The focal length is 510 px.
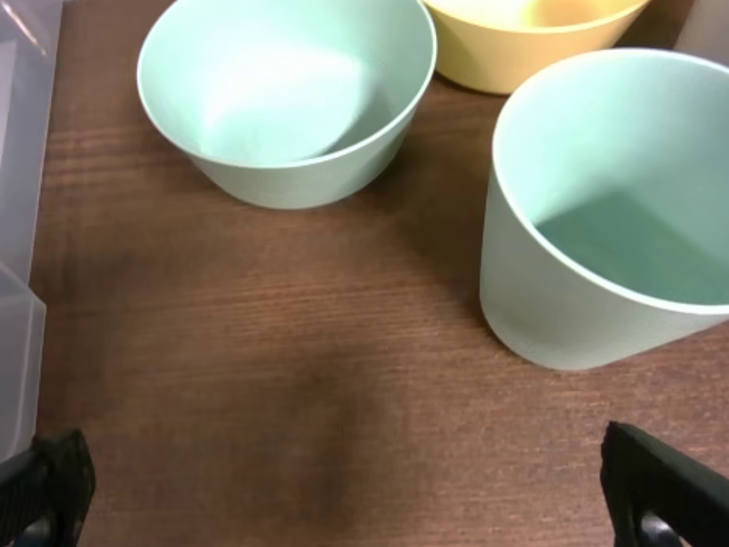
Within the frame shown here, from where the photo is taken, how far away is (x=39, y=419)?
0.183 m

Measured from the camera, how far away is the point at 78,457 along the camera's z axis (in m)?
0.089

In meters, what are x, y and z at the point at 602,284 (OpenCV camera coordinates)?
(0.050, 0.002, 0.109)

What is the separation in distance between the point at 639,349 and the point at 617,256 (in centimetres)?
6.0

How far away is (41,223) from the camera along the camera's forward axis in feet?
0.730

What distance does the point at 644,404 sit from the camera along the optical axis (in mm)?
180

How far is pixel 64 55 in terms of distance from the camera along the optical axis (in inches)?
10.69

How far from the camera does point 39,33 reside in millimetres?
256

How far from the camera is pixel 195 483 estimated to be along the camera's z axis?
0.172 meters

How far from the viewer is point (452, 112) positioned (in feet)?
0.793

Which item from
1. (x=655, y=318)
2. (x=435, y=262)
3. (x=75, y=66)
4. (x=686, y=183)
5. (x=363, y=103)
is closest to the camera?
(x=655, y=318)

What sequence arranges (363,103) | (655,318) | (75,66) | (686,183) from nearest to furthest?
(655,318), (686,183), (363,103), (75,66)

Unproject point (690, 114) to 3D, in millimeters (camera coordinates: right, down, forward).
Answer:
(90, -44, 145)

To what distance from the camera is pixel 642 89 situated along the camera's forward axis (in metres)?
0.145

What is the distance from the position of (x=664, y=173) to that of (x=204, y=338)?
16.9cm

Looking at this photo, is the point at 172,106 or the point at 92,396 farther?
the point at 172,106

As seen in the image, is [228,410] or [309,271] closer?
[228,410]

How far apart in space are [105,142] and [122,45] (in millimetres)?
71

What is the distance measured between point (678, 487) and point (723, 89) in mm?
110

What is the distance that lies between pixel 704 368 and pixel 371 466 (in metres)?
0.123

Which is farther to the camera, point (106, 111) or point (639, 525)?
point (106, 111)

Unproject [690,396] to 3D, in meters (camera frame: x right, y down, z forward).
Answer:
(0.113, 0.043, 0.181)
